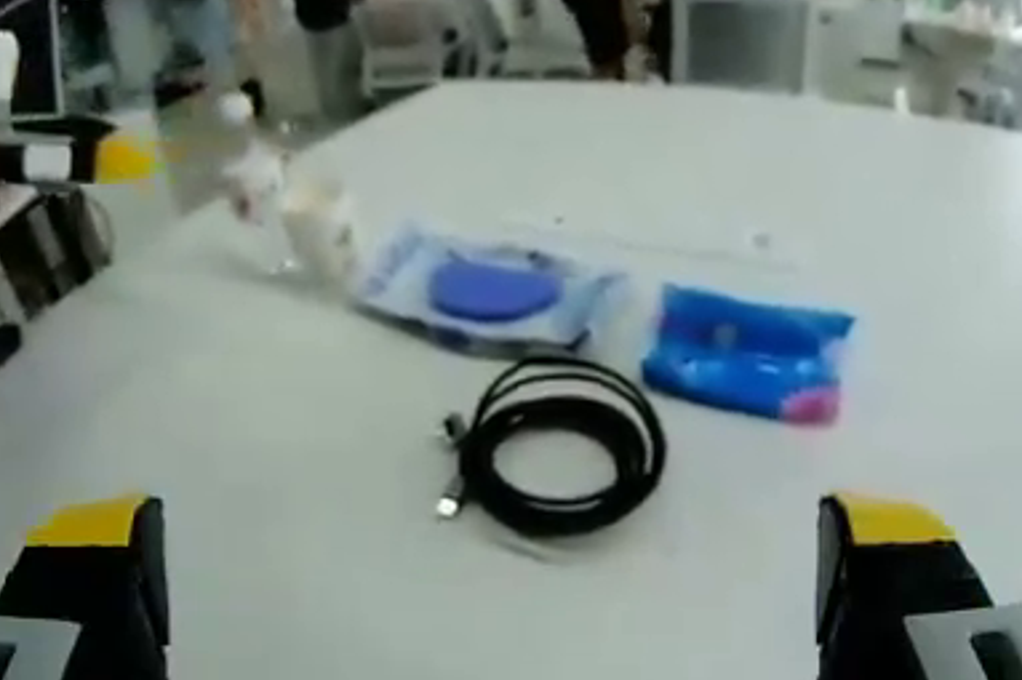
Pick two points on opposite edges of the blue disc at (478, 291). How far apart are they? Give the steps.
Real span ≈ 10.4 cm
Opposite edges: (430, 285), (557, 301)
Apparent span = √((557 - 430)² + (301 - 285)²) = 128 px
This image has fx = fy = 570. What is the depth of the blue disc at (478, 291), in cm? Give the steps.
Distance = focal length × real span / apparent span = 570 × 10.4 / 128 = 46.3 cm
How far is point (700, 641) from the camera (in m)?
0.191
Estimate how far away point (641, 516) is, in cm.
25.7
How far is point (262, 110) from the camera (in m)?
4.679
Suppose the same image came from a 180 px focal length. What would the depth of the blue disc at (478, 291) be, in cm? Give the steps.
Distance = focal length × real span / apparent span = 180 × 10.4 / 128 = 14.6 cm
